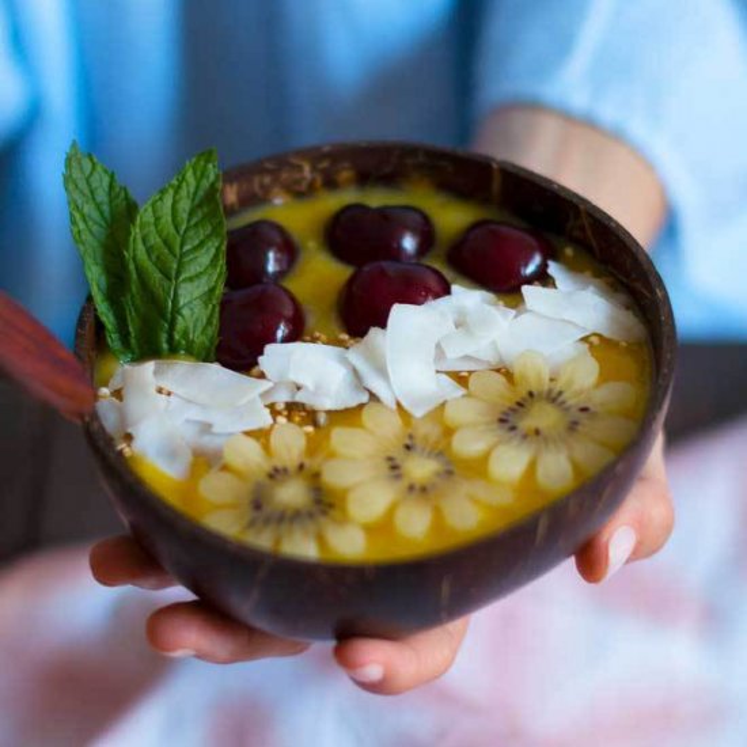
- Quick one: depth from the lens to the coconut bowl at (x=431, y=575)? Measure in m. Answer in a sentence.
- From where the picture was taken, the coconut bowl at (x=431, y=575) is about 0.377 metres away.
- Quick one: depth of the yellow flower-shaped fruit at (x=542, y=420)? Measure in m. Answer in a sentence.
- From where the picture was taken, the yellow flower-shaped fruit at (x=542, y=420) is about 0.410 metres away.
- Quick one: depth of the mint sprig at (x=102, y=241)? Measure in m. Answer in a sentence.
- From where the picture was taken, the mint sprig at (x=102, y=241) is about 0.438 metres away.
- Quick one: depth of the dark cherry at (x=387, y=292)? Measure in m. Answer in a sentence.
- From where the picture was taken, the dark cherry at (x=387, y=292) is about 0.433 metres away.
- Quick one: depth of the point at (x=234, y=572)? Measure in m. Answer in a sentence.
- From where the picture was taken, the point at (x=234, y=572) is about 0.384 metres away.
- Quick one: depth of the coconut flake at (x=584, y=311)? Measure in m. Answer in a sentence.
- From where the picture was taken, the coconut flake at (x=584, y=311) is about 0.431 metres away.
